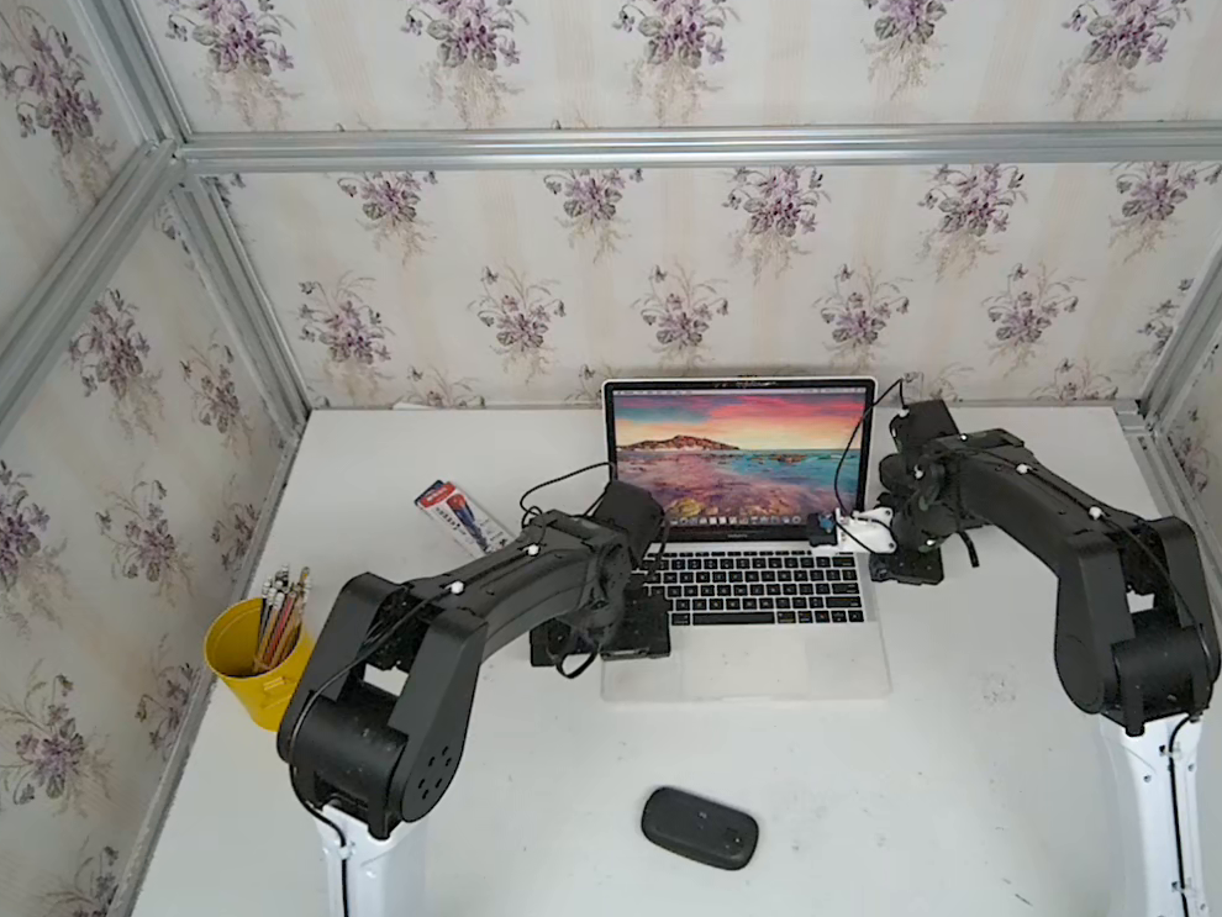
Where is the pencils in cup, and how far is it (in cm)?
(283, 609), 84.0 cm
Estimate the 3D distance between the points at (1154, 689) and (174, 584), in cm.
96.3
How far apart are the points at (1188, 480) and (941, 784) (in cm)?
60.9
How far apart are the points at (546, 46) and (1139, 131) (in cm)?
62.9
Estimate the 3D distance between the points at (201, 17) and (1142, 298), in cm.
110.9
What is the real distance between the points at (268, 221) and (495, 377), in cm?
32.8
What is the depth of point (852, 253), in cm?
110.8
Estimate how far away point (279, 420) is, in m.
1.224
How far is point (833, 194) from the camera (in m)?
1.054
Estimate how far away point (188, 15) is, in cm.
87.5
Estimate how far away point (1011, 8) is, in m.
0.893
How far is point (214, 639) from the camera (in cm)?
88.5
